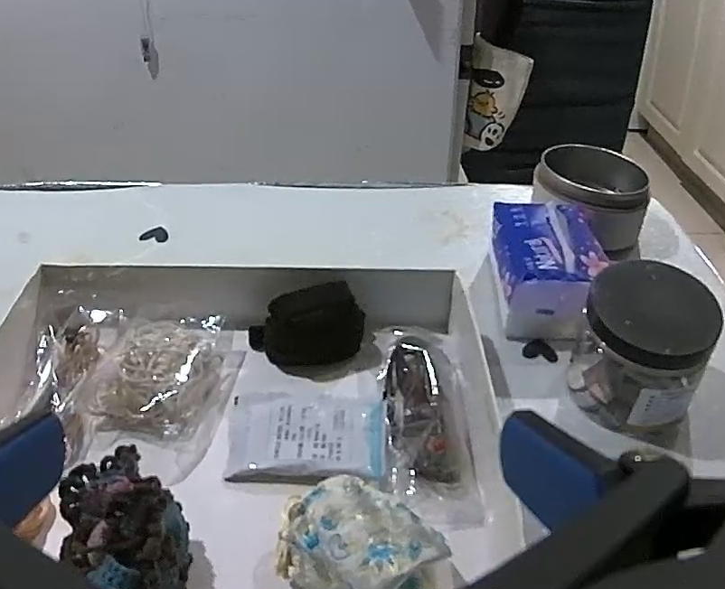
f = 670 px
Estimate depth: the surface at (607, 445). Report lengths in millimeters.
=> Looks like 419 mm.
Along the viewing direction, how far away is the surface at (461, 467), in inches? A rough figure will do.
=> Maybe 15 in.
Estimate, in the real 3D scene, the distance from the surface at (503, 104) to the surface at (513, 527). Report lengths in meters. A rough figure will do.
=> They're about 1.13 m apart.
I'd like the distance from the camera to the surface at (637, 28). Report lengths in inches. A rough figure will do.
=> 48 in.
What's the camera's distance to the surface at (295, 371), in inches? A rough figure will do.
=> Depth: 18 in.
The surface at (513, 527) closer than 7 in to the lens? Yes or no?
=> no
